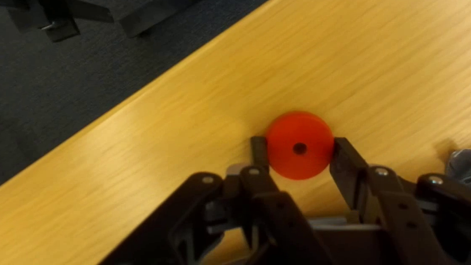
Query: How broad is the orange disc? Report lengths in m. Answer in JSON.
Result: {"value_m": 0.034}
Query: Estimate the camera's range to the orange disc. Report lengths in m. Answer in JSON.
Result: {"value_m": 0.157}
